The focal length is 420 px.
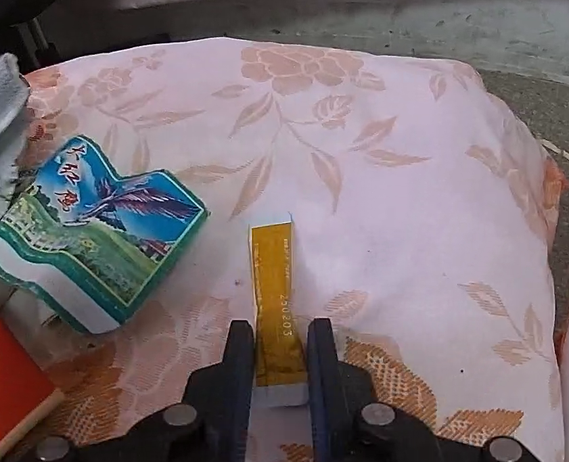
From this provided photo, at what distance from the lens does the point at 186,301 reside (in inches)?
5.25

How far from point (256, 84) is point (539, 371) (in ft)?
0.573

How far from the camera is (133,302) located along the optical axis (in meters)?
0.121

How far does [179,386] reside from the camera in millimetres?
111

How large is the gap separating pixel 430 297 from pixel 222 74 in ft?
0.498

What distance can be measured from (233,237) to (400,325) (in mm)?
67

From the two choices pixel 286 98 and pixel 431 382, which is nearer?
pixel 431 382

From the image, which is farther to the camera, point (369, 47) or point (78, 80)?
point (369, 47)

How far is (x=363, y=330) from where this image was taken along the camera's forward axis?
0.390 ft

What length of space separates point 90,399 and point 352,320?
83mm

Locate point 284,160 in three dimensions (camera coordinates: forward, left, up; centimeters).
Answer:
(16.9, 0.0, 2.9)

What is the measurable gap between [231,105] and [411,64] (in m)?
0.102

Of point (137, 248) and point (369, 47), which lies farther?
point (369, 47)

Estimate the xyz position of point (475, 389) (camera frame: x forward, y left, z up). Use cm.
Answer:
(10.2, -5.4, -4.5)

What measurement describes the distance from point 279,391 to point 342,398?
0.089 feet

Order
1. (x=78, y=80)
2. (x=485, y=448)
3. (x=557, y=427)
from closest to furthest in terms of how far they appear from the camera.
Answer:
(x=485, y=448) < (x=557, y=427) < (x=78, y=80)

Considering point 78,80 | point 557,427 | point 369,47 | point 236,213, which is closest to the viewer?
point 557,427

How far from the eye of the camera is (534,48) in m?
0.882

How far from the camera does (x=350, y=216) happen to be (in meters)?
0.148

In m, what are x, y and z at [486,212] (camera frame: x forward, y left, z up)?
(0.144, -0.076, 0.007)

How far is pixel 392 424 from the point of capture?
0.074 metres

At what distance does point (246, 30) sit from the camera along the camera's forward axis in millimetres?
990

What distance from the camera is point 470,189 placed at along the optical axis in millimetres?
151
